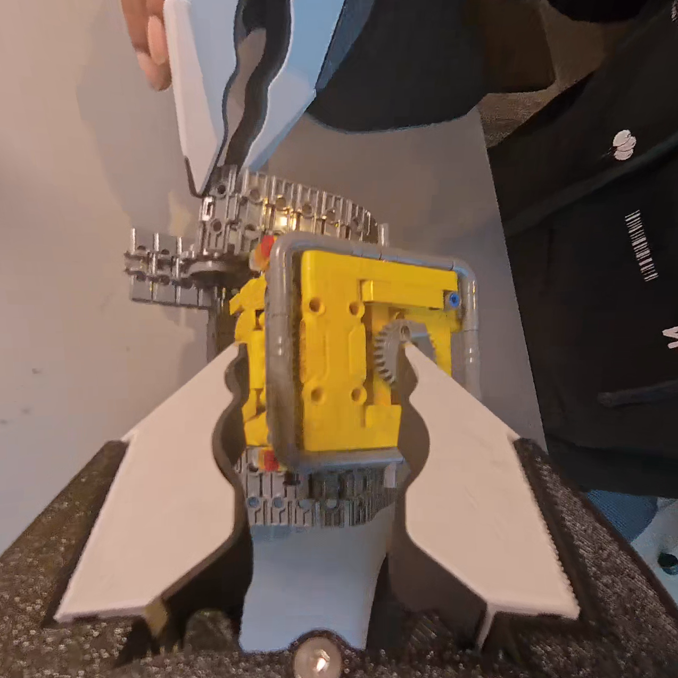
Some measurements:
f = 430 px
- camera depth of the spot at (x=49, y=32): 239 millimeters
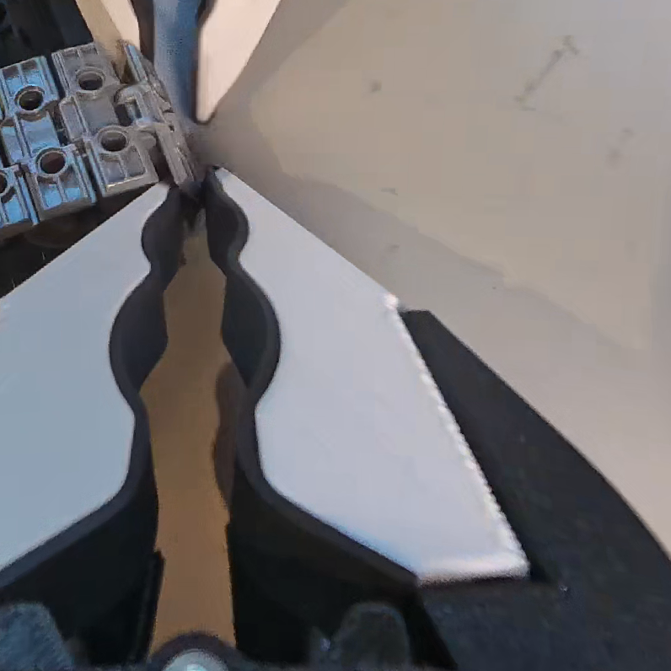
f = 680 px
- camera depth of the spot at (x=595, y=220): 146 millimeters
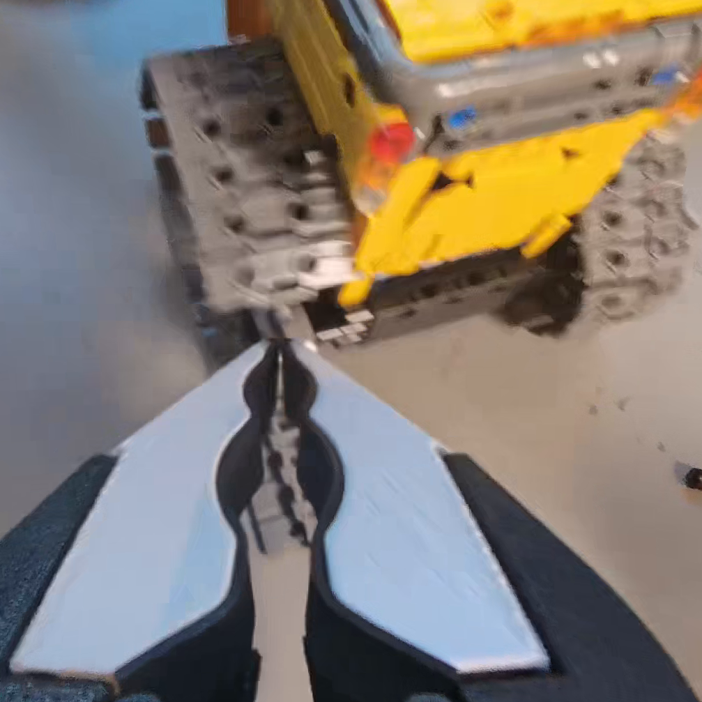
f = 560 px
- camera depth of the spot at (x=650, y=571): 197 millimeters
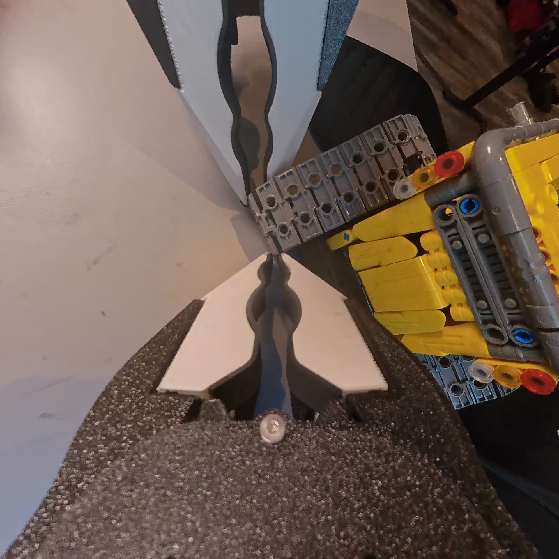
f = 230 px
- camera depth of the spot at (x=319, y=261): 179 millimeters
